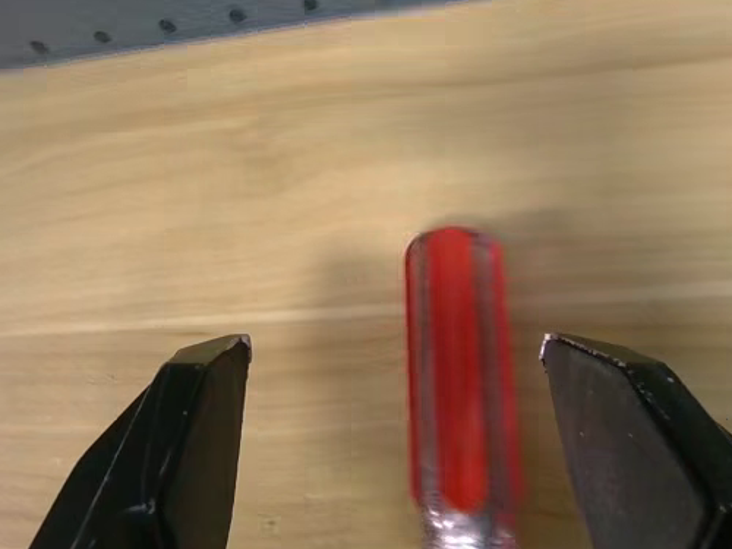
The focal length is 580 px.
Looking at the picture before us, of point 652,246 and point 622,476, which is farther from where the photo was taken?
point 652,246

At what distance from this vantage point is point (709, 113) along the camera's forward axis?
0.529ft

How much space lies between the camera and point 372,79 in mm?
190

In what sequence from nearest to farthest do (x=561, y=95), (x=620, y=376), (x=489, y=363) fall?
(x=620, y=376) < (x=489, y=363) < (x=561, y=95)

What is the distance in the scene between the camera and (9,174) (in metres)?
0.215

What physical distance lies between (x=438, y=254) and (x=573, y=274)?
0.128 feet

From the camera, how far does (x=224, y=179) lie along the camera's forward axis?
7.51 inches

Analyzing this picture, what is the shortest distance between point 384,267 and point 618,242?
0.062 meters

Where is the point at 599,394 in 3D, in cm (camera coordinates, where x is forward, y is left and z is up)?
(8.5, -3.4, -1.8)

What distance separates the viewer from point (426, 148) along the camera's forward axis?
0.177 meters

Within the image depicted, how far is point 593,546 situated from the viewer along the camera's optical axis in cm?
8.4

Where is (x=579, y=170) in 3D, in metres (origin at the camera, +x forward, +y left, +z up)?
(0.163, -0.059, 0.029)

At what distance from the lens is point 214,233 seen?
0.184 metres

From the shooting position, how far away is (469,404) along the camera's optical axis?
0.125 metres

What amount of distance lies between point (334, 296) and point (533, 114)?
3.13 inches

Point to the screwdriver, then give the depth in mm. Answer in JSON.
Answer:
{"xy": [461, 407], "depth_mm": 125}

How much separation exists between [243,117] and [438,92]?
6.6 cm

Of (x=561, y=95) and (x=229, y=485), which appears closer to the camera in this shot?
(x=229, y=485)
